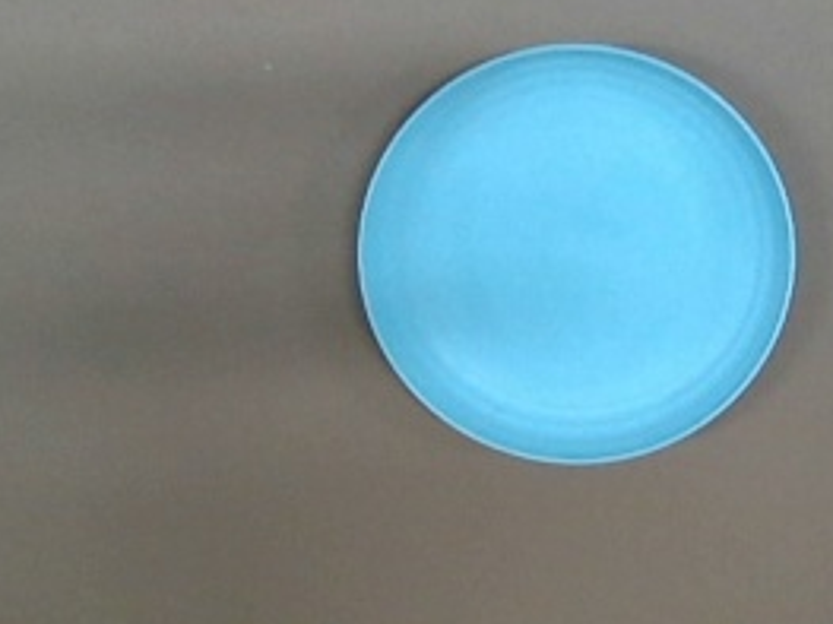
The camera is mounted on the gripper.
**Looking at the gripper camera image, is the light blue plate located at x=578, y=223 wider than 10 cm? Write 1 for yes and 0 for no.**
1

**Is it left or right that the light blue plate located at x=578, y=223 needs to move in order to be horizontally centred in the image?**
left

